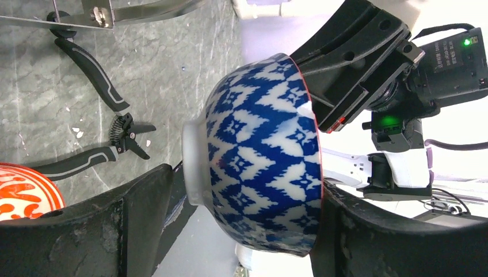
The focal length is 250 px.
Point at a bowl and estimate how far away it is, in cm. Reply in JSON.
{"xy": [253, 168], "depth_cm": 10.0}
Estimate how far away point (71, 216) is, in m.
0.072
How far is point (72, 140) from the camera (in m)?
0.252
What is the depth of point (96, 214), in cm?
7.5
